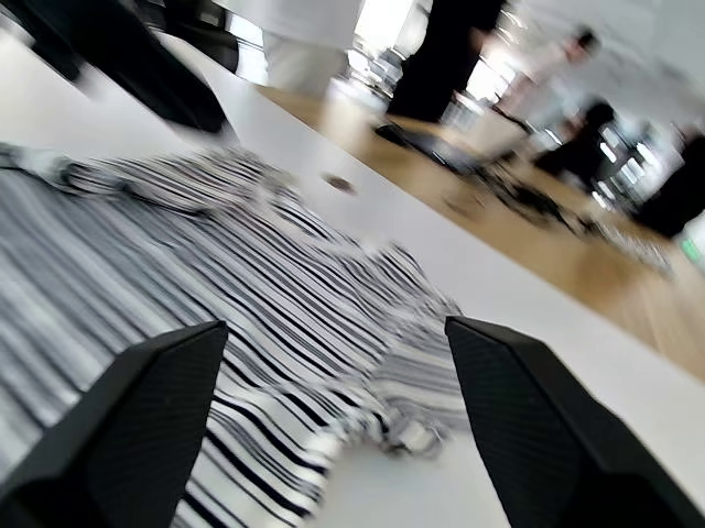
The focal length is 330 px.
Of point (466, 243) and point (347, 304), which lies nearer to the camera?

It looks like point (347, 304) is nearer.

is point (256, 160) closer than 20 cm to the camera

Nope

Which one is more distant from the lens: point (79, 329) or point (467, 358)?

It's point (79, 329).

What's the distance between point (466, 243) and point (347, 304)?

Roughly 24.8 cm in a straight line.

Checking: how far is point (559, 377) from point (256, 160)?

~39.1 cm

